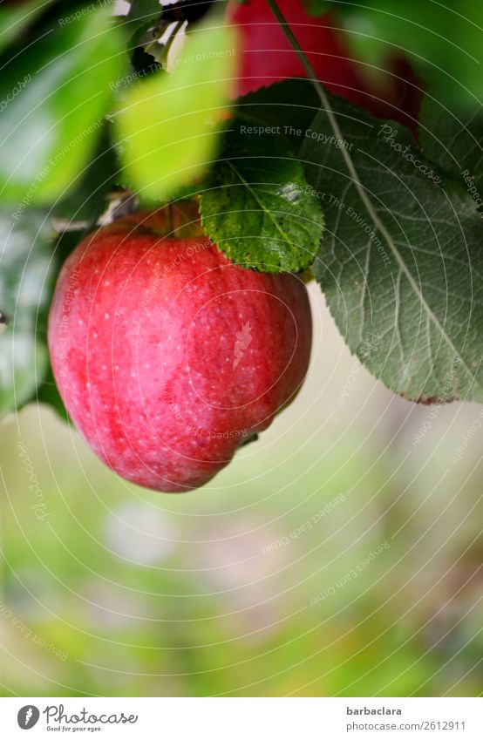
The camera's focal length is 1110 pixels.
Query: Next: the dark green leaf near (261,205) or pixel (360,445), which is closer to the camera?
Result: the dark green leaf near (261,205)
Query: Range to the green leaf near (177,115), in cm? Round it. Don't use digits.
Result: twenty-nine centimetres
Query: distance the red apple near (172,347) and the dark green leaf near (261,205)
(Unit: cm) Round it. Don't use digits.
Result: five centimetres
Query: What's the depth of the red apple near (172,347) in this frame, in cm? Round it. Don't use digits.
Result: thirty-one centimetres
